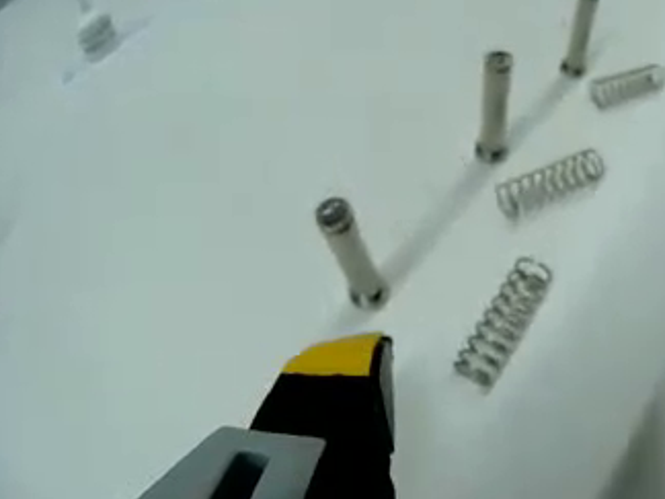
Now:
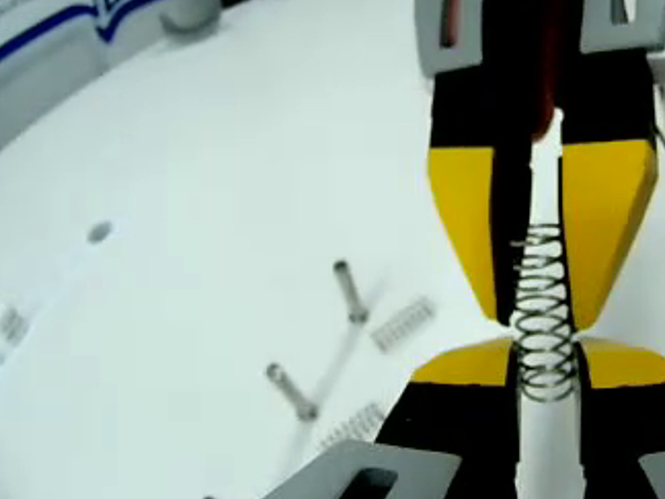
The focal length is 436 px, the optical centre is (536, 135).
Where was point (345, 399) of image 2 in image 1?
[546, 148]
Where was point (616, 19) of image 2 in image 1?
moved
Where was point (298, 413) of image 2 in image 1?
[482, 148]
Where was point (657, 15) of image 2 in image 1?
moved
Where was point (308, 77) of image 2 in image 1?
out of view
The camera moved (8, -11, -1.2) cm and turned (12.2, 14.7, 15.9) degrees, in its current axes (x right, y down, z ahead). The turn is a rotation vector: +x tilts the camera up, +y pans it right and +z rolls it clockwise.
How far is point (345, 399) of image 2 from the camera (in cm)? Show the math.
Match in image 1: (546, 148)
Lens distortion: too large to triangulate
Depth by eye ≈ 22.3 cm
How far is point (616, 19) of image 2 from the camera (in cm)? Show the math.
Match in image 1: it moved, so can't triangulate
Depth by eye ≈ 10.3 cm
